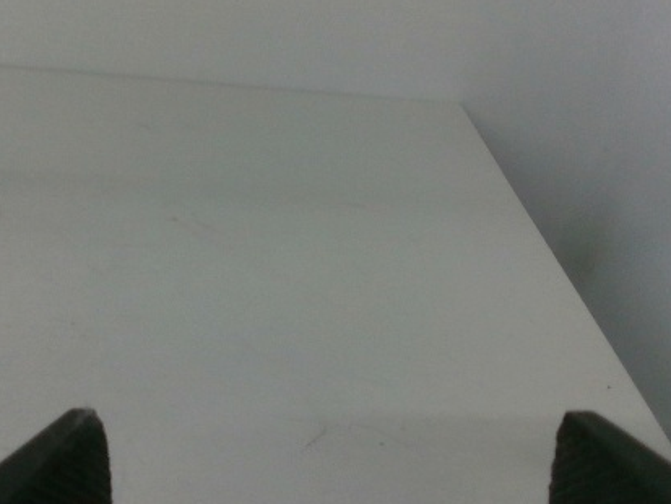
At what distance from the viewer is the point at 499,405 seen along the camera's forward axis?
1.107 feet

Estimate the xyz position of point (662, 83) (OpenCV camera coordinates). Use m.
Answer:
(0.258, -0.133, 0.607)

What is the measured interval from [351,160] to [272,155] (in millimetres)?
58

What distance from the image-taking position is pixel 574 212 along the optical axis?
2.387 feet

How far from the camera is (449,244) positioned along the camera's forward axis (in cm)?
45.0

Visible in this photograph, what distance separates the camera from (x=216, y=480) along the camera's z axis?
0.911 feet

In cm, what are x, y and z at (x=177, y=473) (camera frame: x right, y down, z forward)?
(-6.0, 8.5, 27.7)

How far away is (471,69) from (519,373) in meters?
0.359

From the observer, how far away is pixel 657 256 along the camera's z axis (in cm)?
60.2

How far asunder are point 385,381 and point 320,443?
0.167 ft

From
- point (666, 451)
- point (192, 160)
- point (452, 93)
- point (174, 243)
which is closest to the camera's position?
point (666, 451)

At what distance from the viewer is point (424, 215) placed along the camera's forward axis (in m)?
0.478

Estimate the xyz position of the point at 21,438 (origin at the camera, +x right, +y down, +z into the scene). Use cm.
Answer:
(-12.3, 7.3, 28.0)

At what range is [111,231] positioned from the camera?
41.1cm

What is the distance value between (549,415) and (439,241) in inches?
5.69

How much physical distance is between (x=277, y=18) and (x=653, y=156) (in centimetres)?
32.2

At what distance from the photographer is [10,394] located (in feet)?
0.980

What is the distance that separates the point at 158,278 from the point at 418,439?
0.522 ft

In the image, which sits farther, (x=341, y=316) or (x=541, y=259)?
(x=541, y=259)

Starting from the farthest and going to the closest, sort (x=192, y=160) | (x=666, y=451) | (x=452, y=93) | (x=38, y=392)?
(x=452, y=93) > (x=192, y=160) > (x=666, y=451) > (x=38, y=392)

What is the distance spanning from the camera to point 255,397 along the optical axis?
1.044 ft

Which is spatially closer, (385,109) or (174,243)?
(174,243)
